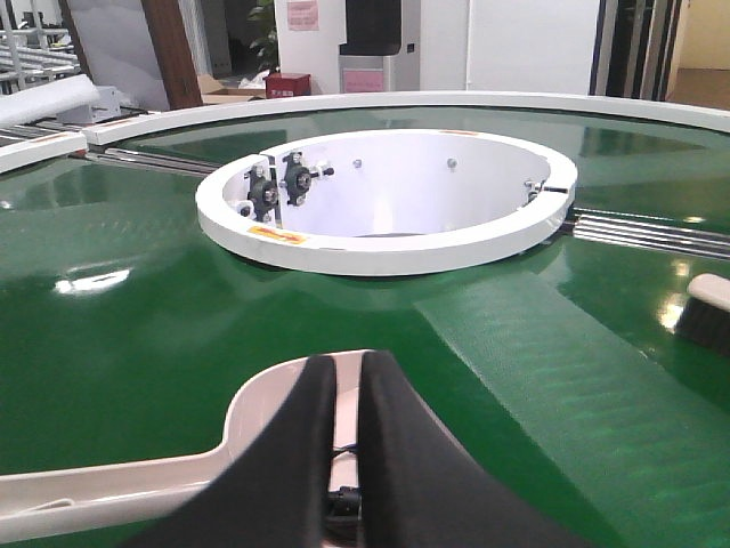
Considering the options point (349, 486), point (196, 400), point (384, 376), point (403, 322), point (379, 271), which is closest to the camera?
point (384, 376)

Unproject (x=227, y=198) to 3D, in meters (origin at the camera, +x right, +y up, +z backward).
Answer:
(-0.185, 0.079, -0.870)

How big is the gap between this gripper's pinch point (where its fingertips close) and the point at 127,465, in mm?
228

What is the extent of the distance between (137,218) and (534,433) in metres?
0.66

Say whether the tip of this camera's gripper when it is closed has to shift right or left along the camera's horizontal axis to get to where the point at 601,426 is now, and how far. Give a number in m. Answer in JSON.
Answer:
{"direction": "right", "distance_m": 0.188}

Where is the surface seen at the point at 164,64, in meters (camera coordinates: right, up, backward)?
(-0.589, 0.597, -1.835)

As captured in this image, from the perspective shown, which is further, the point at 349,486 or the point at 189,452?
the point at 189,452

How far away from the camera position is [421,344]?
525 millimetres

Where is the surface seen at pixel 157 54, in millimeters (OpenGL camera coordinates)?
(-607, 626, -1823)

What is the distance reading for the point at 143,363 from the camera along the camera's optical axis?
1.686 feet

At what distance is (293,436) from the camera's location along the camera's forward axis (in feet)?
0.27

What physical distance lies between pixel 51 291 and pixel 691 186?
941 mm

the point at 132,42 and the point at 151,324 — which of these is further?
the point at 132,42

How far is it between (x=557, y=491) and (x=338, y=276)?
1.133 feet

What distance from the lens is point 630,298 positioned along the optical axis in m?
0.59

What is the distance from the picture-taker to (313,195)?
3.716 ft

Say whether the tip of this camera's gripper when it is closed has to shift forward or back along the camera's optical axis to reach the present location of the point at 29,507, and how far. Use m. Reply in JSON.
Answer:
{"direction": "forward", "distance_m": 0.153}

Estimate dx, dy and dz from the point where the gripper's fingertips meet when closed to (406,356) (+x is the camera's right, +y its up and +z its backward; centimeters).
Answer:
(5.3, -6.6, -38.6)

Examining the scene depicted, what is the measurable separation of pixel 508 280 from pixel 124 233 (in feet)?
1.73

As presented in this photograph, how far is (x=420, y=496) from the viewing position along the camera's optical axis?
6.9 centimetres

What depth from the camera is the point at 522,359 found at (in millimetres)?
499

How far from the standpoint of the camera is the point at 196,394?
0.47 metres

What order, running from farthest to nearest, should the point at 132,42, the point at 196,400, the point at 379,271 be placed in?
the point at 132,42
the point at 379,271
the point at 196,400

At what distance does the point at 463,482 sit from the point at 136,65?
2073mm

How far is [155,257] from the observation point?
72.7 centimetres

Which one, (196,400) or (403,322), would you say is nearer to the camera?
(196,400)

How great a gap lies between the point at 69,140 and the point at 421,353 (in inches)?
41.16
